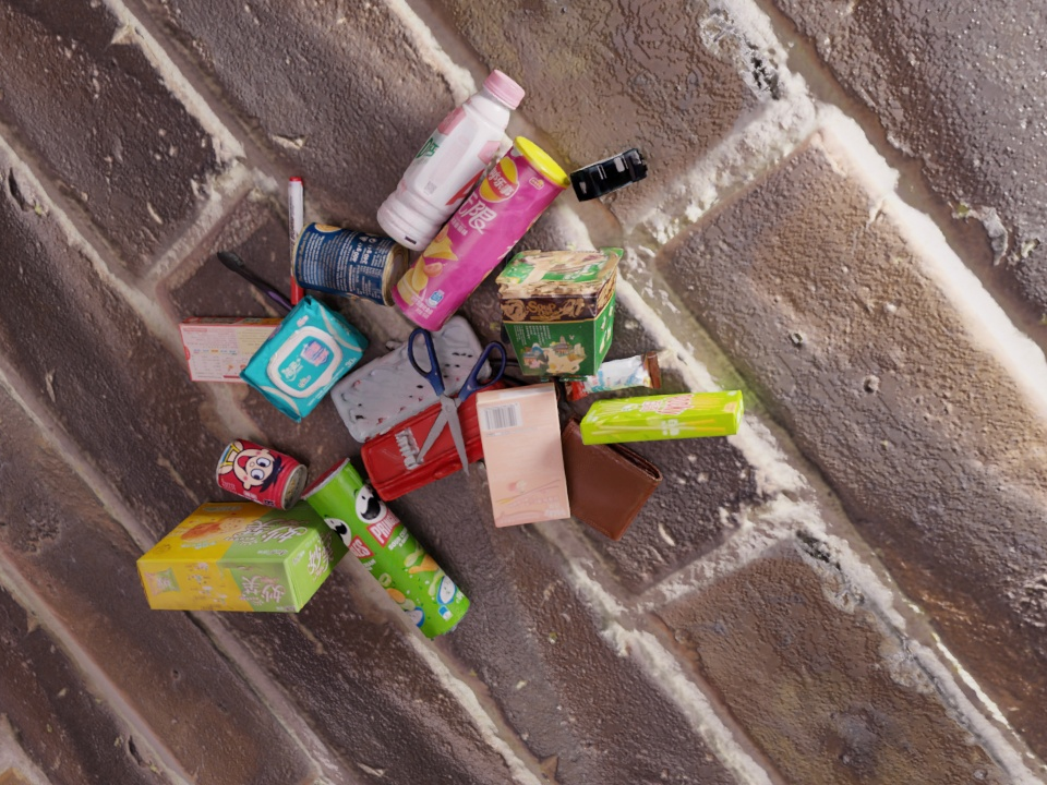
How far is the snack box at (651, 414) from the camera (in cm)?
103.3
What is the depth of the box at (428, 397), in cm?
113.3
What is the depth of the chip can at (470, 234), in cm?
103.2
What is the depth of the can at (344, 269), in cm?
110.0
